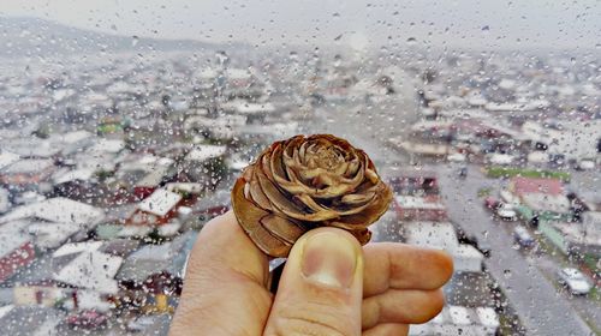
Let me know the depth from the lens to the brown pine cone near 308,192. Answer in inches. 8.9 inches
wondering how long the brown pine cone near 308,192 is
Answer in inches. 1.7 inches
